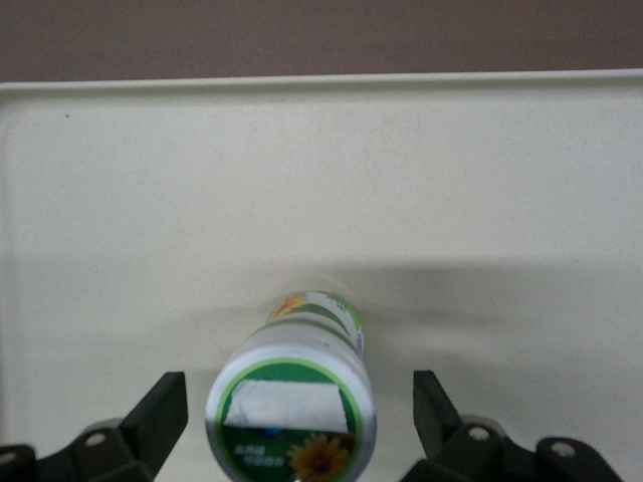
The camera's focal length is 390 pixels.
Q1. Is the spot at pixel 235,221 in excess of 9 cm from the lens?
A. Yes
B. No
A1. A.

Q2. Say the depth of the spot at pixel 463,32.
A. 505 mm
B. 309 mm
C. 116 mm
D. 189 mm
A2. D.

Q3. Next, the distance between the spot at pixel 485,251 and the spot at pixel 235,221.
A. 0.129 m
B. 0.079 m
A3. A.

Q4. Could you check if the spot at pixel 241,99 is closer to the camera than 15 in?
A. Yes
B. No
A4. A.

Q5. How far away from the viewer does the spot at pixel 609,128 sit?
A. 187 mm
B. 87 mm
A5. A.

